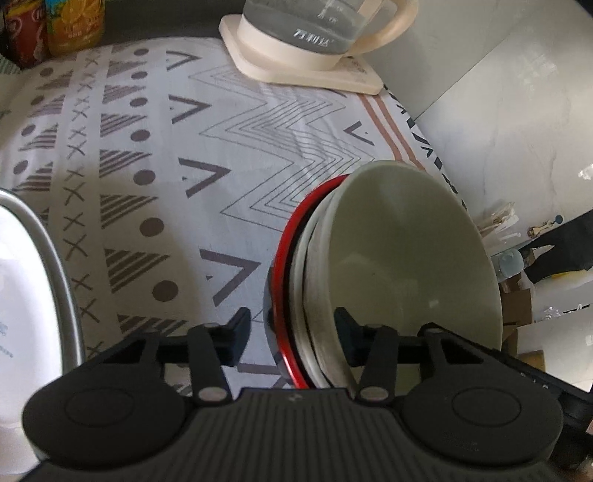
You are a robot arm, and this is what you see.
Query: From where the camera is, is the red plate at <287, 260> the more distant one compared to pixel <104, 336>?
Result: nope
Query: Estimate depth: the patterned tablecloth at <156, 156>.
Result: around 20.2 cm
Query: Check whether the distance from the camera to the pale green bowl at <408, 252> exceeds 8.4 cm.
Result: yep
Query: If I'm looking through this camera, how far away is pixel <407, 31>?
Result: around 46.2 cm
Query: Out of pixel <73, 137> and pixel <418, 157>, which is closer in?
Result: pixel <73, 137>
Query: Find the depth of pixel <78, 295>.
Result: around 14.5 cm
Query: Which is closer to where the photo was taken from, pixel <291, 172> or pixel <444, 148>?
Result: pixel <291, 172>
